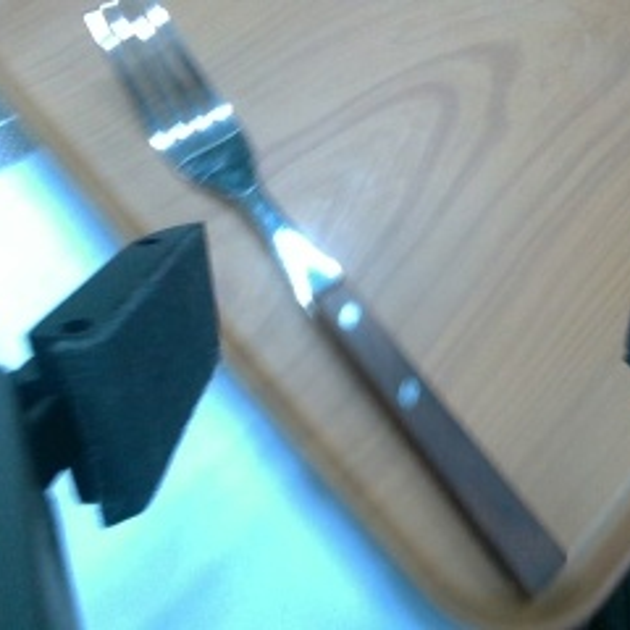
### Gust hitting the fork at (190,122) on its centre-facing side: would it move left or right in the photo?
left

### If the image is cropped to the columns between its right edge and the handle at (523,544)'s center, is the fork at (190,122)'s center inside the crop?
no

### In a top-to-bottom list of what's in the photo, would the handle at (523,544) be placed after the fork at (190,122)?
yes

### If the image is covered over from the top downward, is the handle at (523,544) hidden before the fork at (190,122)?
no

